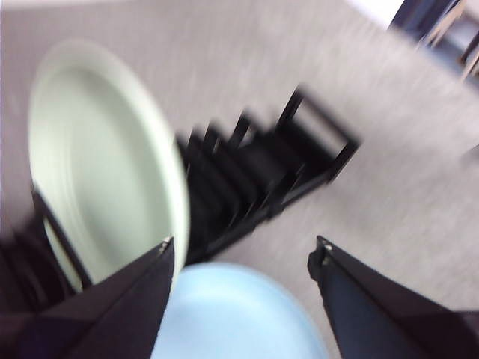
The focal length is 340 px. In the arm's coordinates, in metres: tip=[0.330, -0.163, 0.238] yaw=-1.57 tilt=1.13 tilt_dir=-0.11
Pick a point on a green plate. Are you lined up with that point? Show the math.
Green plate: at (98, 149)
Spot straight below the gripper: below the image
Error right in the image ≈ -0.098 m
Error up in the image ≈ 0.132 m
Image right, in the arm's axes = (cos(yaw), sin(yaw)) = (cos(-1.57), sin(-1.57)) = (0.001, -1.000)
Image up, in the arm's axes = (-sin(yaw), cos(yaw)) = (1.000, 0.001)
Move = error right * image right + error up * image up = -0.098 * (0.001, -1.000) + 0.132 * (1.000, 0.001) = (0.132, 0.098) m
Goal = tip + move = (0.330, -0.163) + (0.132, 0.098) = (0.462, -0.065) m
Distance to move = sqrt(0.132^2 + 0.098^2) = 0.164 m
Lined up (within 0.02 m)? 0.164 >= 0.02, so no
